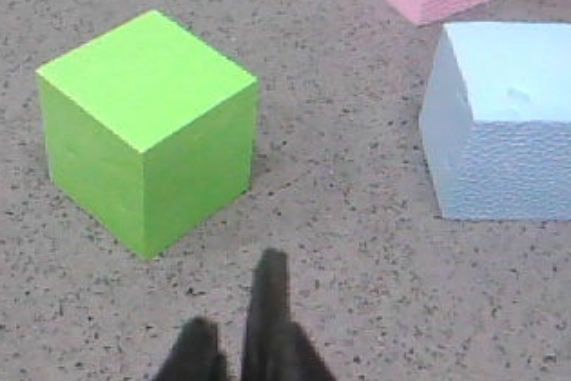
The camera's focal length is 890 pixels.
Input: To pick up the green cube, how wide is it across (centimeters)?
Output: 9.0 cm
Input: Guess how far the green cube is from the lens. (in centimeters)
Output: 32.2 cm
